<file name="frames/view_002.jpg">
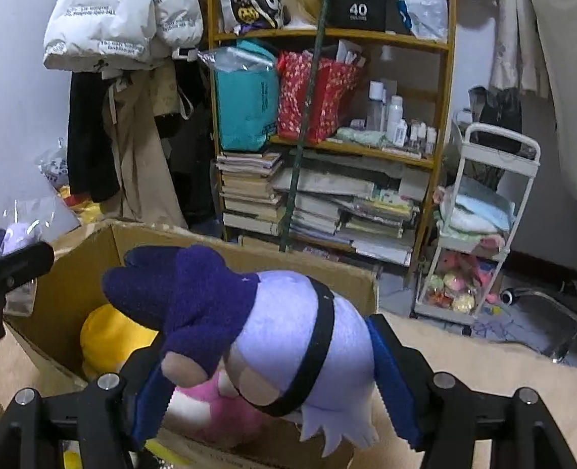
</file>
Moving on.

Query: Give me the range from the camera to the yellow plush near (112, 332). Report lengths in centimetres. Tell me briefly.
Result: Maybe 22.1 centimeters.
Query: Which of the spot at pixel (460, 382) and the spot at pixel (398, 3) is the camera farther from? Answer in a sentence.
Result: The spot at pixel (398, 3) is the more distant one.
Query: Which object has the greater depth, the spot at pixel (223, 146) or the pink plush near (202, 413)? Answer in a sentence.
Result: The spot at pixel (223, 146) is the more distant one.
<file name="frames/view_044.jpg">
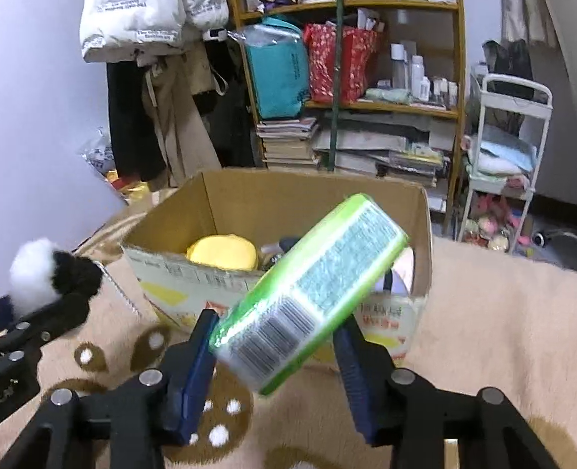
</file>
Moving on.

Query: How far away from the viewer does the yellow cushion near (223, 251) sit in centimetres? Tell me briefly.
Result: Estimated at 32.4 centimeters.
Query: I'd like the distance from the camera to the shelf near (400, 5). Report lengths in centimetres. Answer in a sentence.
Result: I'd say 64.1 centimeters.
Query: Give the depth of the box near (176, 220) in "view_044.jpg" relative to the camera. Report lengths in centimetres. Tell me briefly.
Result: Looks like 31.3 centimeters.
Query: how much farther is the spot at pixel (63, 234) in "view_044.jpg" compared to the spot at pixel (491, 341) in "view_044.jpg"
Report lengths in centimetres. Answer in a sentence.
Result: Depth difference is 79.4 centimeters.
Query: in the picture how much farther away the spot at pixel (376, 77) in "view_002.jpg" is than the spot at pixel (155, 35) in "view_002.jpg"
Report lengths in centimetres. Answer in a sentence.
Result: That's about 25.6 centimeters.
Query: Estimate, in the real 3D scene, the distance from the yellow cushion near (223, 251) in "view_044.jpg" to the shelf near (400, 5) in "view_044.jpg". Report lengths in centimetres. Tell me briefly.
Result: Around 81.1 centimeters.
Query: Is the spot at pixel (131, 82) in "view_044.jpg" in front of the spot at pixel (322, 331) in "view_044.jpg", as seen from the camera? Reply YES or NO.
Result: NO
